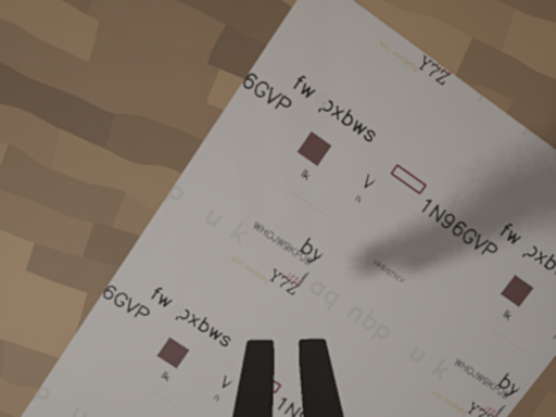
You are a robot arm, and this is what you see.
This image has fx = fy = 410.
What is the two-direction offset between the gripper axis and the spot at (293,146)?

Right by 0.4 centimetres, then up by 8.0 centimetres.

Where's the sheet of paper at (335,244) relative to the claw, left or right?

Right.

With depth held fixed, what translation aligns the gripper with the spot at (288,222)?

Right by 0.1 centimetres, then up by 4.3 centimetres.

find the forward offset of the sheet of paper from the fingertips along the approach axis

Approximately 5.0 centimetres.

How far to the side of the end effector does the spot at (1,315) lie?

Left by 14.4 centimetres.

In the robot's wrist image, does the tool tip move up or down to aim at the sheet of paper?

Up.

